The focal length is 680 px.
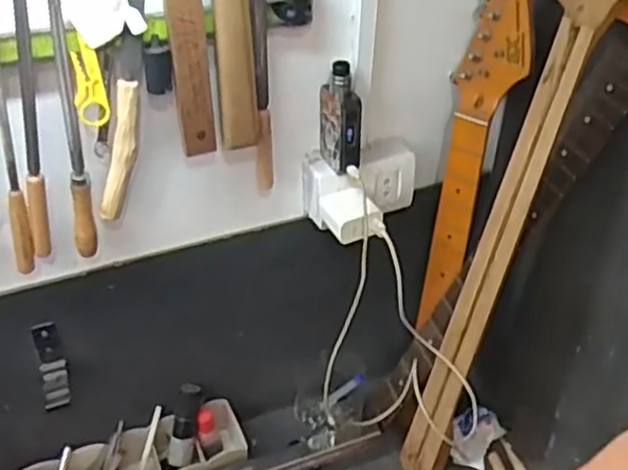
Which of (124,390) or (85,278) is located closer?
(85,278)

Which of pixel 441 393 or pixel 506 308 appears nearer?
pixel 441 393

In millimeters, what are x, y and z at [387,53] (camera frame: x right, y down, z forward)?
(82, -201, 741)

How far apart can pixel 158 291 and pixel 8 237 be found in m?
0.197

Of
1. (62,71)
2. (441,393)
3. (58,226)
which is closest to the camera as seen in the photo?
(62,71)

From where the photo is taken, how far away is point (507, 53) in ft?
2.314

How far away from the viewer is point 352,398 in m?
0.944

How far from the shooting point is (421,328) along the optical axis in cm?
86.3

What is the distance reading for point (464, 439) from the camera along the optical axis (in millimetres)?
908

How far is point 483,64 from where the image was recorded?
0.724 m

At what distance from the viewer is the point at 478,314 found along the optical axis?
73.8cm

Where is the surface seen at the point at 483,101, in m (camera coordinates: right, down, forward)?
(0.187, -0.147, 0.739)

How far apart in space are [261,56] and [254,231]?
232 mm

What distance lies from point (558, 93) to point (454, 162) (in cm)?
19.0

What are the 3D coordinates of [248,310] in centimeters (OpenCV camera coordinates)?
(-8.3, 9.6, 86.9)

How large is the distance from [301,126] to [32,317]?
356 millimetres

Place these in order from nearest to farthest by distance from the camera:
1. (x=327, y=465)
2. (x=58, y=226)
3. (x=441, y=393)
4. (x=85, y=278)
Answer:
(x=58, y=226) → (x=85, y=278) → (x=441, y=393) → (x=327, y=465)

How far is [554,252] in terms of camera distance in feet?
2.800

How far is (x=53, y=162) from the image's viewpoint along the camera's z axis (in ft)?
2.031

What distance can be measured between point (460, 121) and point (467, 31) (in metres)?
0.101

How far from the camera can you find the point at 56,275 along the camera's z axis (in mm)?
716

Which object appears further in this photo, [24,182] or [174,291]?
[174,291]

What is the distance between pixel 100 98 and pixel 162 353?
374 millimetres
